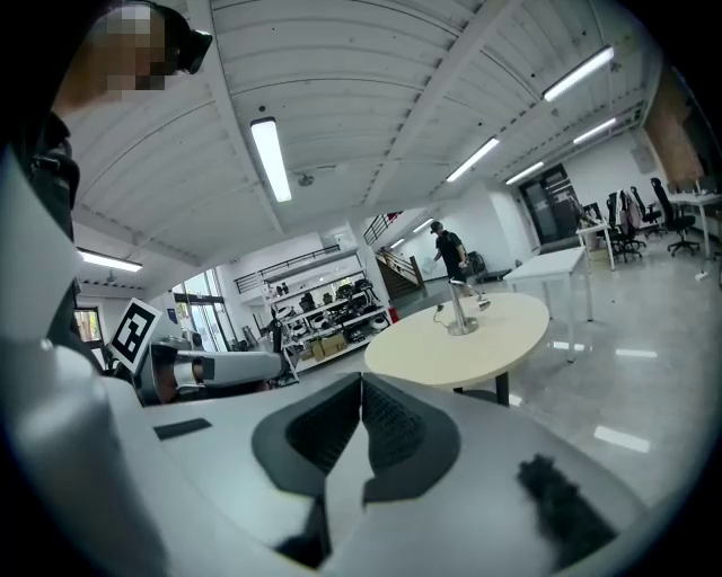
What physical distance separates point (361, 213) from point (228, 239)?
2.864 m

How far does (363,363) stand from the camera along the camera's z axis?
99.57 inches

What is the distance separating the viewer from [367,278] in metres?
3.427

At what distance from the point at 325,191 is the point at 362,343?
2.803 metres

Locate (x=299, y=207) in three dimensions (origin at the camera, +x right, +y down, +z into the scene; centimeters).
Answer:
(-122.6, -155.5, 288.3)

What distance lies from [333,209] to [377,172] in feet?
4.018

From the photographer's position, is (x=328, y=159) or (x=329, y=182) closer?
(x=328, y=159)

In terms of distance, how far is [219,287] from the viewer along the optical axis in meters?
6.267

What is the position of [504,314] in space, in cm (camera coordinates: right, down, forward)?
(68.9, 12.2, 68.8)

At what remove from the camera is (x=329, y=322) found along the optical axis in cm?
298.6

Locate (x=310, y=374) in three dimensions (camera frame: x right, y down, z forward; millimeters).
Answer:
(-940, 1477, 2699)

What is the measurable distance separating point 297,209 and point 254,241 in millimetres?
1138

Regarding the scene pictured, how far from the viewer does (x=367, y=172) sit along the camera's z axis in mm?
2570

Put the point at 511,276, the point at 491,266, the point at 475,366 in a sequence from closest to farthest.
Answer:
the point at 475,366 < the point at 511,276 < the point at 491,266

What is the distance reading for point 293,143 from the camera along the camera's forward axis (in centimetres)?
149.1

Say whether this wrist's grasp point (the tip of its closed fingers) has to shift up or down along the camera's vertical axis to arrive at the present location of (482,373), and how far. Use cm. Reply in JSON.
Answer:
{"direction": "down", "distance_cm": 19.3}

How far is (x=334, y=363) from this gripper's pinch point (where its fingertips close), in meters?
3.097

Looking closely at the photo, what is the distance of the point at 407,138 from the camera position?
1.737 meters

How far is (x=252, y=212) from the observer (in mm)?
2345

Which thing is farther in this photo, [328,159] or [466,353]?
[328,159]

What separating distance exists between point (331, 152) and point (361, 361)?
10.191ft

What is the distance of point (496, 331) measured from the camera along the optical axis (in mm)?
585

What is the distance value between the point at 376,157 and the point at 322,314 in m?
2.844

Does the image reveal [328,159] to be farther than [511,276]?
Yes

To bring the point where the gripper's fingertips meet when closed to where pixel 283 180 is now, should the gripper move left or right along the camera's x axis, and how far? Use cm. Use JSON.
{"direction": "left", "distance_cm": 89.5}

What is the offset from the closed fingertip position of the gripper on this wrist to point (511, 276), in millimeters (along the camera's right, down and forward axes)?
(1311, -175, 1115)

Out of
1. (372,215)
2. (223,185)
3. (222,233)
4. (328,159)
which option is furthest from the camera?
(372,215)
